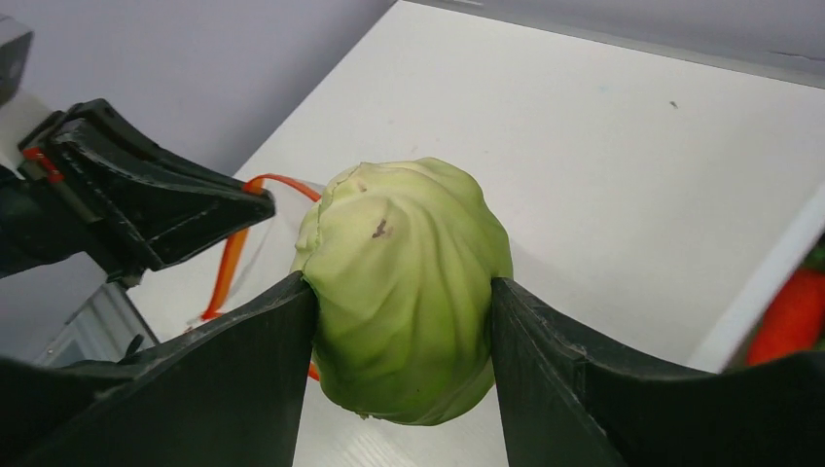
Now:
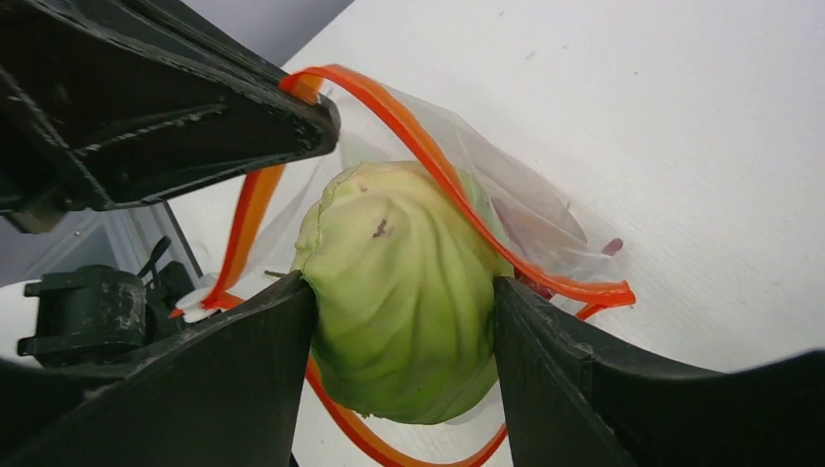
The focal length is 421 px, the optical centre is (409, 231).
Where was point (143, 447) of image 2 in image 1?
on the gripper
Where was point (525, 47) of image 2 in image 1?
[412, 142]
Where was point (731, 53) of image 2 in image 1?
[546, 129]
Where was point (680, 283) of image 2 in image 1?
[537, 291]
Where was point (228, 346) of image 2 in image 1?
on the gripper
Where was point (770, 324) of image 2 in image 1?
[596, 307]
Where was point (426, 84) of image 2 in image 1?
hidden
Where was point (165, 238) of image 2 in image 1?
[139, 333]
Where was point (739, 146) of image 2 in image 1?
[561, 190]
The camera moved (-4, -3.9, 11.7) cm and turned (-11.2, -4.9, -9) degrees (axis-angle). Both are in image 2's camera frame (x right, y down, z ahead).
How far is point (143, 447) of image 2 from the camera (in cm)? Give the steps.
Match in image 1: it moves with the camera, so can't triangulate
Estimated depth ≈ 5.7 cm
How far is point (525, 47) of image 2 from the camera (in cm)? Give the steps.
Match in image 1: (412, 142)
Lens distortion: small
Corrected for the turn = (412, 142) rotated by (11.2, 4.9, 9) degrees = (471, 55)
Disparity in x = 471 − 525 = -54 px
Pixels from centre = 471 − 409 = 62 px
Depth = (focal length × move right − pixels from centre × move ahead) ÷ disparity = (421 × (-4) − 62 × 11.7) ÷ (-54) = (-1684 − 725.4) ÷ (-54) = -2409.4 ÷ (-54) = 44.6 cm
